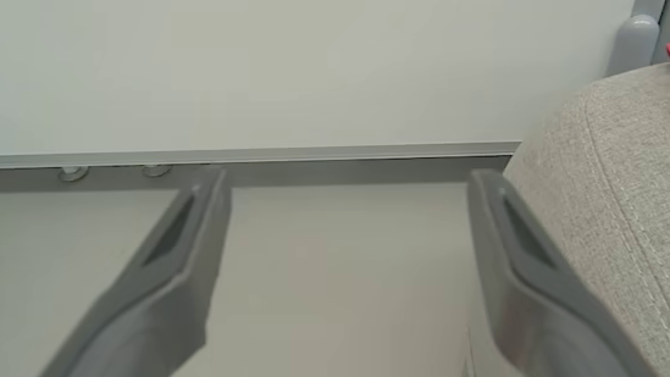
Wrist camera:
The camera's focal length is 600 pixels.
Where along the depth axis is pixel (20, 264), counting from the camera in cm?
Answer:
69.4 cm
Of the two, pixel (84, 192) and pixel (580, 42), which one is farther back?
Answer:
Pixel (84, 192)
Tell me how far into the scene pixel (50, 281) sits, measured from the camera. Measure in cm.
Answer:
67.3 cm
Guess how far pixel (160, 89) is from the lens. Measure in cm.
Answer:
64.5 cm
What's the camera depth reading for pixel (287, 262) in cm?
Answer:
67.4 cm
